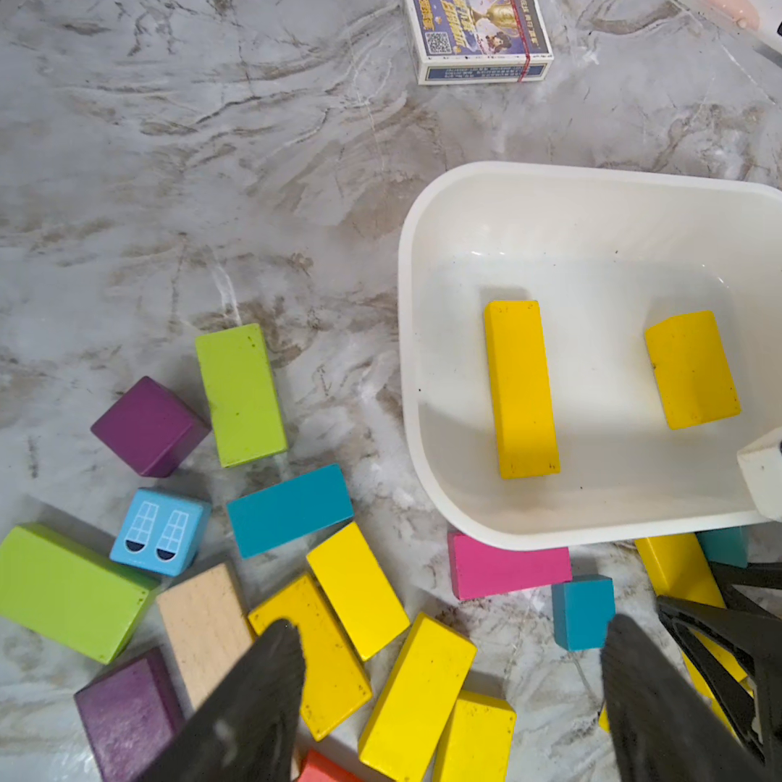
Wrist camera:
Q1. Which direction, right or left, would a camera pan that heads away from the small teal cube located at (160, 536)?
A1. Right.

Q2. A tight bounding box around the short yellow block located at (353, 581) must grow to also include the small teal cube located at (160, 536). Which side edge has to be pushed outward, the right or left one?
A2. Left.

